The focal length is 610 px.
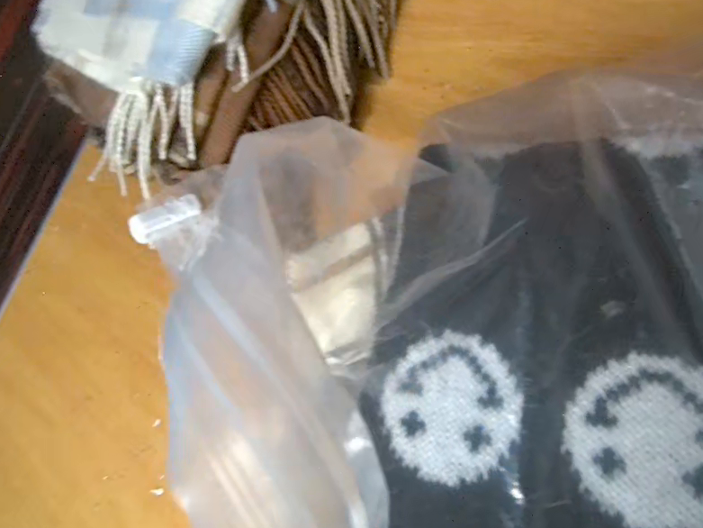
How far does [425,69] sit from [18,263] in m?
0.528

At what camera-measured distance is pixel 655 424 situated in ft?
0.721

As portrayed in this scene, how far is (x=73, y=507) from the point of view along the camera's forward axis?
462mm

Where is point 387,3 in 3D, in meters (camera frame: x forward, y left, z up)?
(0.427, -0.025, 0.172)

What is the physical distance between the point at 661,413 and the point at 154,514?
0.336 meters

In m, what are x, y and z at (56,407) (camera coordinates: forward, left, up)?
(0.513, 0.254, -0.115)

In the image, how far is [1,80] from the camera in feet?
2.022

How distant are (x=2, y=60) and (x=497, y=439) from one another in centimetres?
61.6

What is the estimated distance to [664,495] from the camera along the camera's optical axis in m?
0.213

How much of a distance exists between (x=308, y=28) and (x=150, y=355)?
0.846ft

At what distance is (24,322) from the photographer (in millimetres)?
580

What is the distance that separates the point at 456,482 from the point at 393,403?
0.125 ft

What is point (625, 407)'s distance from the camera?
22.5cm

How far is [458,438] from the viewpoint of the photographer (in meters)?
0.246

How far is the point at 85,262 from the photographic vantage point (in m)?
0.554

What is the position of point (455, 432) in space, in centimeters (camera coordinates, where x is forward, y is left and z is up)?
(24.7, -4.2, -6.3)

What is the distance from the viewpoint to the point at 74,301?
1.786 feet
